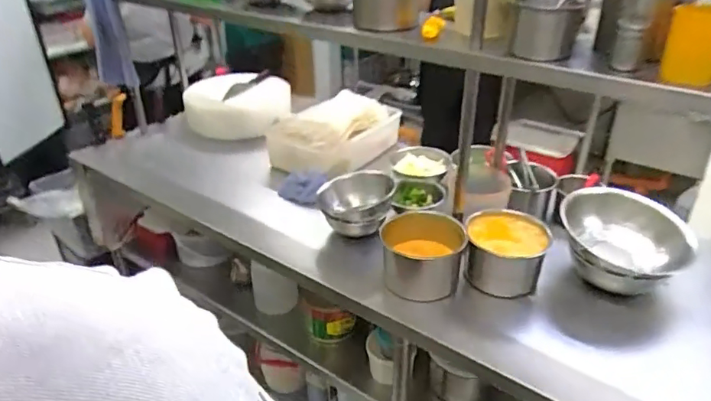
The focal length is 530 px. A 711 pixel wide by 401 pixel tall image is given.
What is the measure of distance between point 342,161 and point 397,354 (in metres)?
0.60

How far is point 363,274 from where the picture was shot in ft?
3.94

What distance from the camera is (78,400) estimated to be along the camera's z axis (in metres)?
0.17

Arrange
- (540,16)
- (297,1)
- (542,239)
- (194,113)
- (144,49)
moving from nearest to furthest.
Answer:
(540,16), (542,239), (297,1), (194,113), (144,49)

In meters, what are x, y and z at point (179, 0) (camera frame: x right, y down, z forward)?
(-0.549, -0.623, 1.662)

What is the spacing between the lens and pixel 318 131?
163.6 cm

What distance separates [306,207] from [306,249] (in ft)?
0.71

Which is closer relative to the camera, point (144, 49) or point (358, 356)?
point (358, 356)

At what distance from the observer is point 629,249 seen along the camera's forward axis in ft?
3.83

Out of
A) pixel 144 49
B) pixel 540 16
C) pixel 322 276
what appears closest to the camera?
pixel 540 16

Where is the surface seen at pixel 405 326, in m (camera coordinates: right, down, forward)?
(0.100, 0.252, 1.069)

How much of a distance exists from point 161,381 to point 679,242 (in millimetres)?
1162

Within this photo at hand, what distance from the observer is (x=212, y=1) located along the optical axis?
1.63 m

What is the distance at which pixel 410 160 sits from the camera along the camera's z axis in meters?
1.60

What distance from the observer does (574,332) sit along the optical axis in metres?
1.12

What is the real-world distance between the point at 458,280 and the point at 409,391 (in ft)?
1.29

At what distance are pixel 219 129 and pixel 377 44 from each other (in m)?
0.96

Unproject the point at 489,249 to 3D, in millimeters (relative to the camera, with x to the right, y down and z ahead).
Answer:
(276, 100, 1096)

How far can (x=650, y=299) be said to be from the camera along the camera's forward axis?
3.552ft

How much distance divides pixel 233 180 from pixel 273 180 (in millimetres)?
192

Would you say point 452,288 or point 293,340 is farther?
point 293,340

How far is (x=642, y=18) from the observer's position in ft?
2.95

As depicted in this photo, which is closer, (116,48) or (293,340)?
(293,340)
